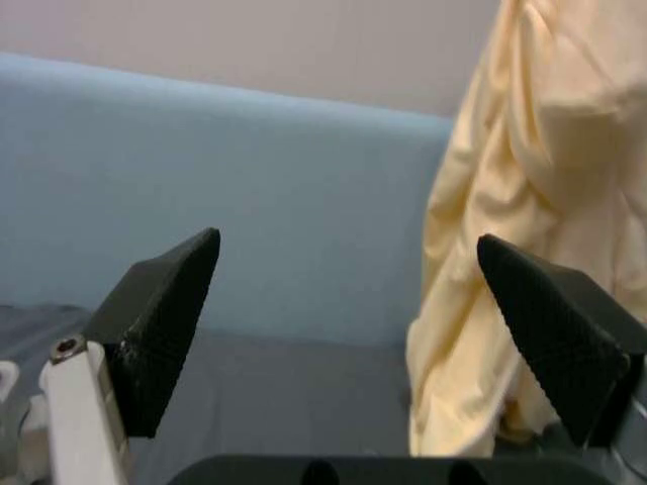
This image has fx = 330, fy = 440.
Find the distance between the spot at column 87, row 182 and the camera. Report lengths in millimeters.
~639mm
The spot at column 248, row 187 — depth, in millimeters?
~655mm
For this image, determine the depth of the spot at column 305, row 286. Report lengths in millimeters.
~713mm
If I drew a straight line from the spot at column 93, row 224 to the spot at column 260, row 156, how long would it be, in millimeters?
~355mm
